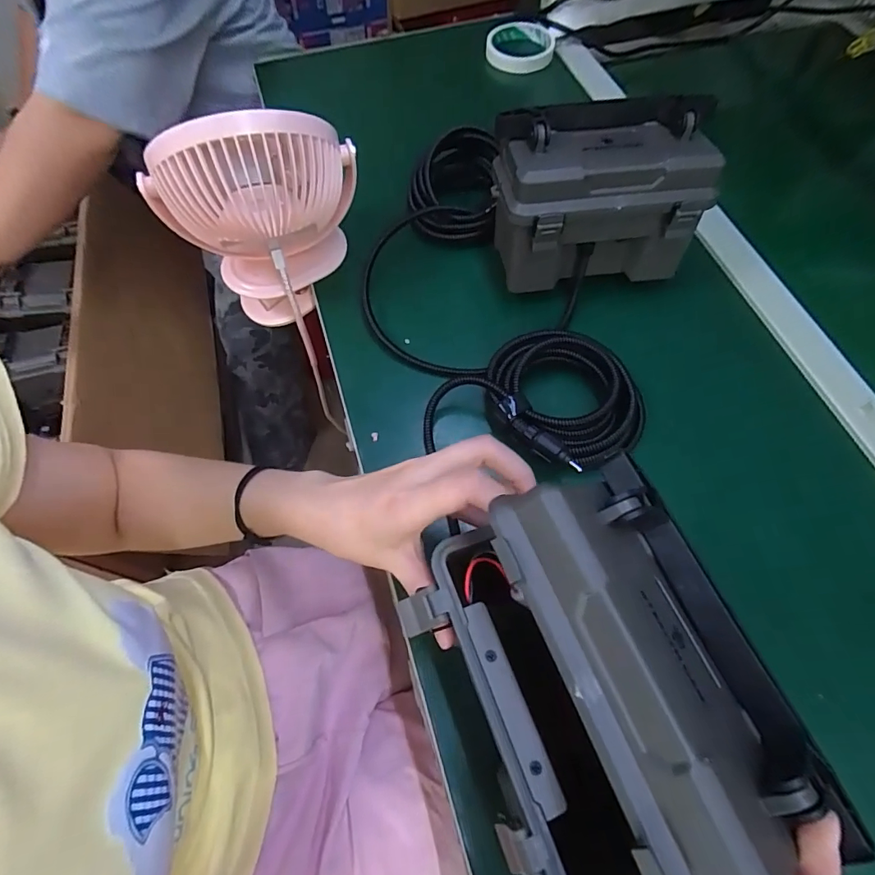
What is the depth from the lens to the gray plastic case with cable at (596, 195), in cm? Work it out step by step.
Edge pixels: (494, 167), (724, 167)
True size across the line of sight ≈ 20.5 cm
Apparent size = 724 − 494 = 230 px
Focal length ≈ 470 px
Depth = focal length × true size ÷ apparent size = 470 × 20.5 ÷ 230 = 41.9 cm
